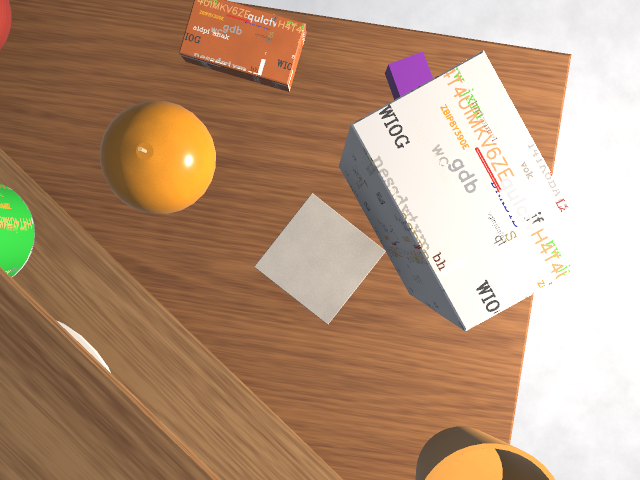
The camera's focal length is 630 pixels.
[INFO] sensor-to-block at (x=407, y=74) distance: 41.7 cm
[INFO] farthest of the cube at (x=319, y=258) and point (x=586, y=422): point (x=586, y=422)
[INFO] viewer distance to the box at (x=243, y=42): 41.8 cm
[INFO] point (x=42, y=222) or point (x=285, y=0) in front: point (x=42, y=222)
[INFO] more remote of point (x=192, y=414) and point (x=637, y=63): point (x=637, y=63)
[INFO] point (x=179, y=256) distance to camera: 44.3 cm
